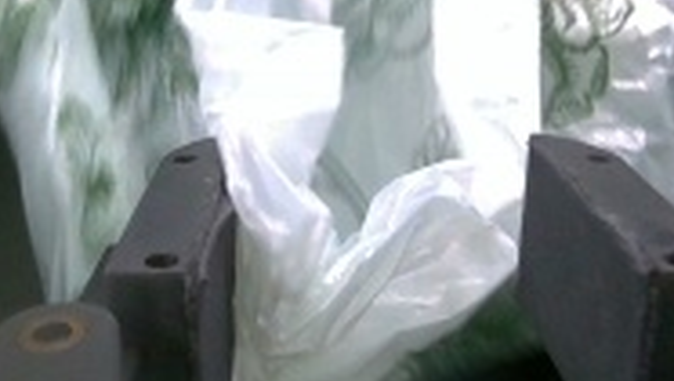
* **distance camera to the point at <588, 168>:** 96mm
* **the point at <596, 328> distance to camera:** 88mm
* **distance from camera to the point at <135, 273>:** 73mm
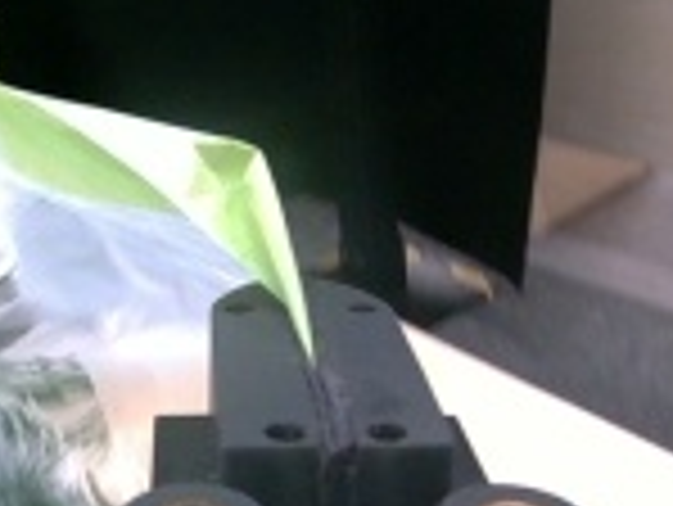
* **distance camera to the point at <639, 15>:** 1691mm
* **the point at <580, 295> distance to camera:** 1913mm
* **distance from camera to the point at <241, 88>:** 1727mm
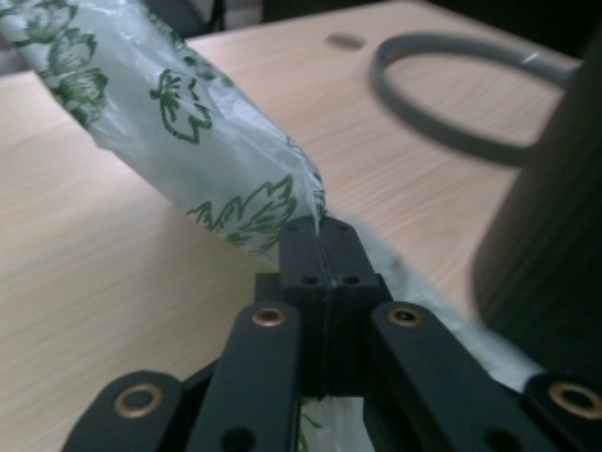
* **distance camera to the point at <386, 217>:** 290mm
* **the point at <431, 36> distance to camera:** 529mm
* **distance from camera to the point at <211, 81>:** 136mm
